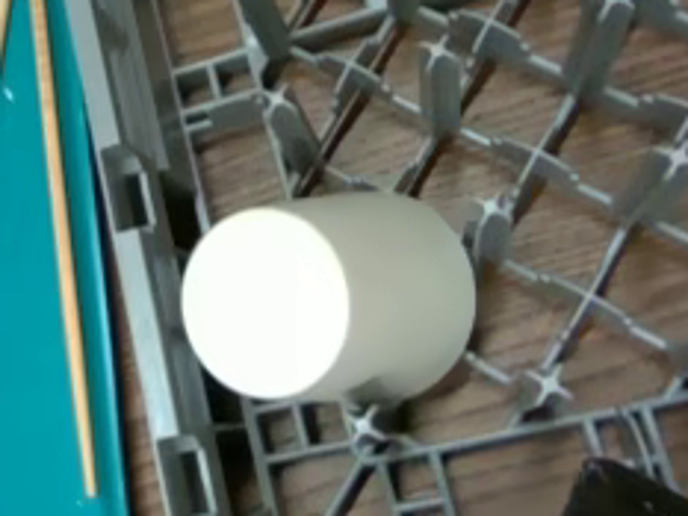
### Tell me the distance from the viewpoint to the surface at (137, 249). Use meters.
~0.301 m

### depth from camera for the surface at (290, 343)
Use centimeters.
~28.4 cm

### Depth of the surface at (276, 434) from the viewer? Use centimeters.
~37.6 cm

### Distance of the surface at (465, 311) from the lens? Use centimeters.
~34.5 cm

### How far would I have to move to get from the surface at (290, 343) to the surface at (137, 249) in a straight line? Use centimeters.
~5.8 cm

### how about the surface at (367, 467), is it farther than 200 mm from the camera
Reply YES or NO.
YES

